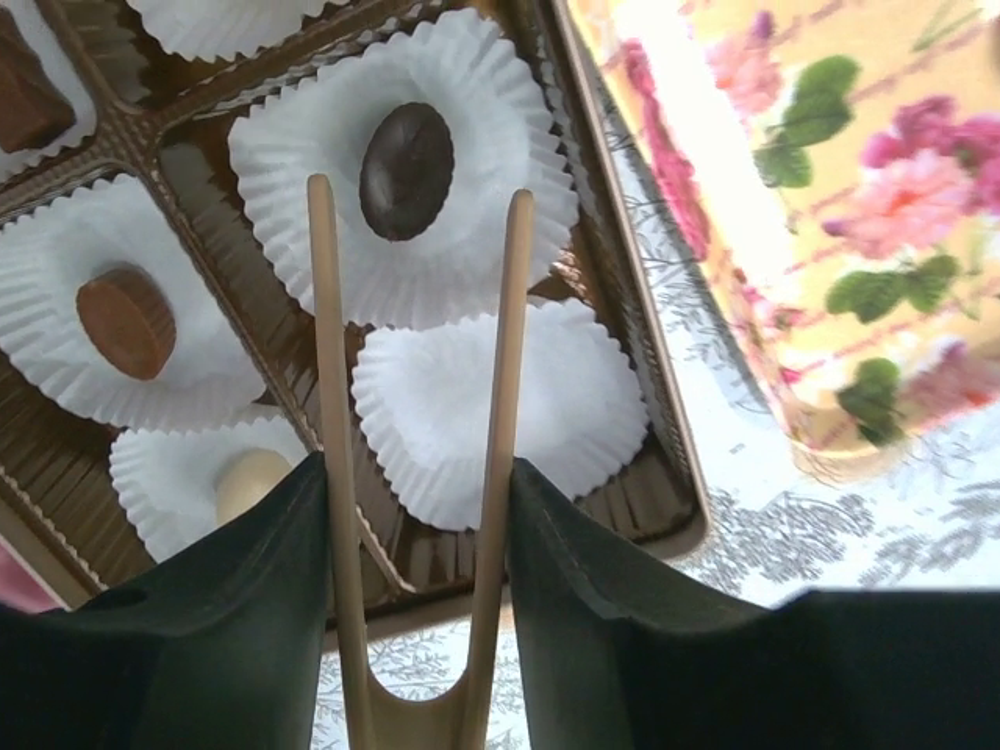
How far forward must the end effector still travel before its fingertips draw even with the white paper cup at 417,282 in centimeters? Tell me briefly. Roughly 7.3cm.
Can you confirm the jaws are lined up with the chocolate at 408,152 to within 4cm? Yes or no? Yes
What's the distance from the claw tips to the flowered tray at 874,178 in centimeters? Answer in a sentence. Distance is 15.4cm.
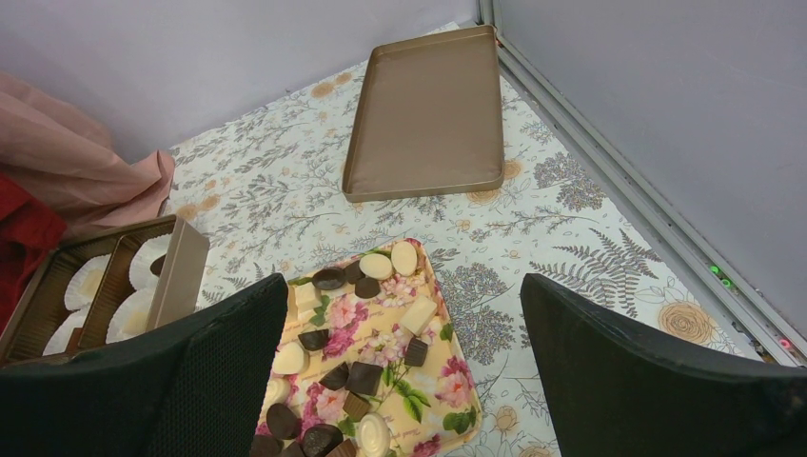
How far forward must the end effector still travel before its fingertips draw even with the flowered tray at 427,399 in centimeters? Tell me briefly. Roughly 4.0cm.
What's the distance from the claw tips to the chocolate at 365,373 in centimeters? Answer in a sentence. Distance is 25.3cm.
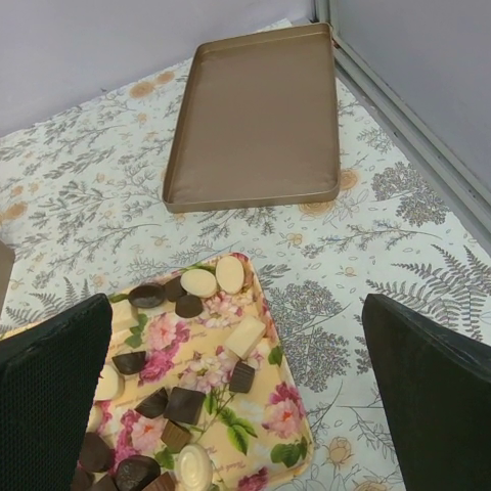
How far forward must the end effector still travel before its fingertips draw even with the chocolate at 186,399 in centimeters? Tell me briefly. Roughly 5.8cm.
